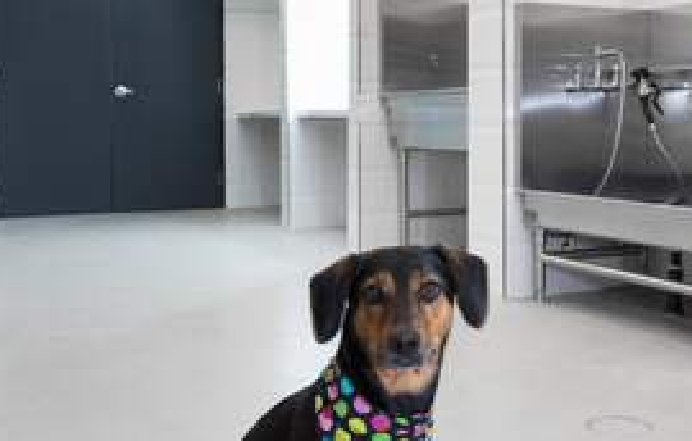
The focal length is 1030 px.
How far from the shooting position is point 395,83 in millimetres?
5986

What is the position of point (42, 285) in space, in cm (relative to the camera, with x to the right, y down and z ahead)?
(-141, 30, 495)

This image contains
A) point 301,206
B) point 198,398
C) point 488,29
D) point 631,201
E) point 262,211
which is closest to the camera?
point 198,398

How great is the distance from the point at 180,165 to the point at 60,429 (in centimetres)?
634

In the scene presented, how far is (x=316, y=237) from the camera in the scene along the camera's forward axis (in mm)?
6932

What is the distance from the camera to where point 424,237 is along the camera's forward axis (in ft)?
19.8

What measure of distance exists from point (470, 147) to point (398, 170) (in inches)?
57.0

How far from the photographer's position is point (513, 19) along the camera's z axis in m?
4.25

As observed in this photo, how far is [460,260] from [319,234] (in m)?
5.88

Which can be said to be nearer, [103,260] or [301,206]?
[103,260]

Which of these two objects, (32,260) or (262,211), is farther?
(262,211)

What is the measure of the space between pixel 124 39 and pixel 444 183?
12.1 feet

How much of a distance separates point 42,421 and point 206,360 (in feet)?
2.42

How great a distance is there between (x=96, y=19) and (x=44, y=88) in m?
0.70

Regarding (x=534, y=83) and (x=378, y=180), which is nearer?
(x=534, y=83)

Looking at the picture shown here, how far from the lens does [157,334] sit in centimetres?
380

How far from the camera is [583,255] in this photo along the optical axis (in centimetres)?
443

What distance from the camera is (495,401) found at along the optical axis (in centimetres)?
283

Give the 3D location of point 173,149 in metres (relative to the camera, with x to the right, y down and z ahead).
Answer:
(-1.45, -0.60, 8.86)

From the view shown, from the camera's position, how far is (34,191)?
334 inches

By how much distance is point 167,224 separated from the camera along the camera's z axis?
772 cm

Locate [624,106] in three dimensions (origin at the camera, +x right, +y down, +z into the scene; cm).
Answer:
(119, -49, 433)

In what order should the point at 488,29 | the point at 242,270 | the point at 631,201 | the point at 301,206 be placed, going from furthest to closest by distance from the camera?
the point at 301,206 → the point at 242,270 → the point at 488,29 → the point at 631,201
